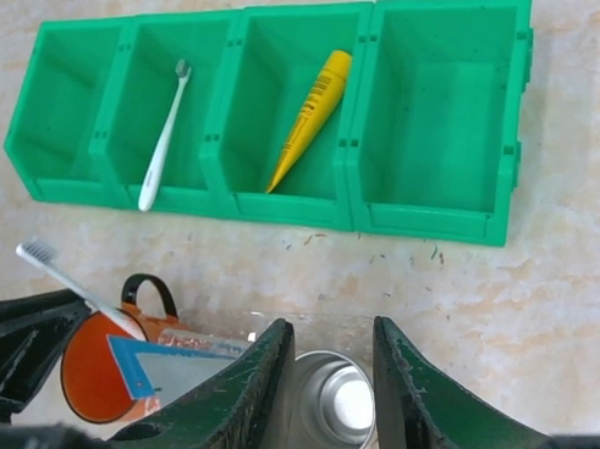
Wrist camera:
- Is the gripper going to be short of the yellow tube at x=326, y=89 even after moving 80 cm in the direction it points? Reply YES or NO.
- NO
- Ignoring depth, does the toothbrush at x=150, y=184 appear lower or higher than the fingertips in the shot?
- Higher
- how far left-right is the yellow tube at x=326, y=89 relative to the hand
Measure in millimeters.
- Left: 13 mm
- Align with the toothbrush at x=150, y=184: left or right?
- Left
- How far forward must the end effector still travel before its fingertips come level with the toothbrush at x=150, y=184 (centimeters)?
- Around 27.9 cm
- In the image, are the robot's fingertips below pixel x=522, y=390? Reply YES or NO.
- NO
